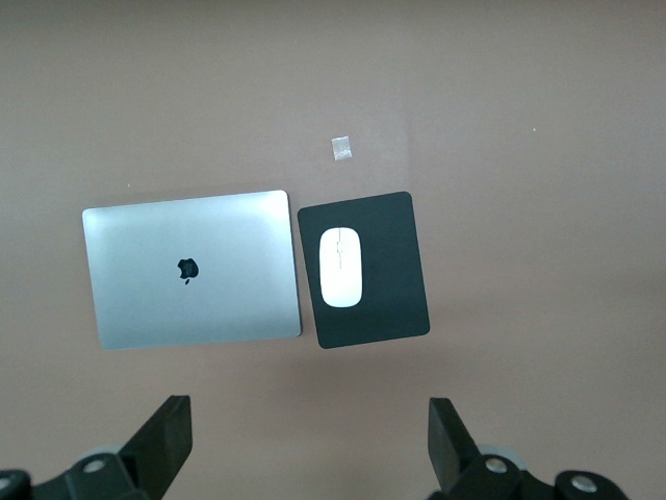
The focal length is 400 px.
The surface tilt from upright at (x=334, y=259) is 85 degrees.
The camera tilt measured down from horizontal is 84 degrees.
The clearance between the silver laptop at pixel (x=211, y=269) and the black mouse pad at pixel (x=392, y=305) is 11 millimeters.
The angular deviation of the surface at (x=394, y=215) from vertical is 90 degrees.
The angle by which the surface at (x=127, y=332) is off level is 3 degrees.
